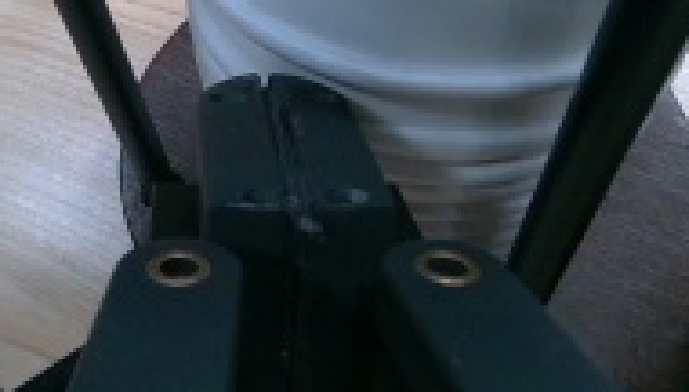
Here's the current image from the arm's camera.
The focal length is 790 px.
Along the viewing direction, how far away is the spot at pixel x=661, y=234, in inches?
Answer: 5.8 in, roughly.
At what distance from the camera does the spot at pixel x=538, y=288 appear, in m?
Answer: Roughly 0.086 m from the viewpoint.
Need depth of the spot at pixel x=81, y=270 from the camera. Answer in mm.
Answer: Looks like 152 mm.
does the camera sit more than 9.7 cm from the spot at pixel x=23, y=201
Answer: yes
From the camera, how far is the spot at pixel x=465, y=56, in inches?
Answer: 3.4 in.
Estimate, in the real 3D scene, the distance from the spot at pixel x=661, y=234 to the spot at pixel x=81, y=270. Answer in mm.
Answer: They're about 105 mm apart.
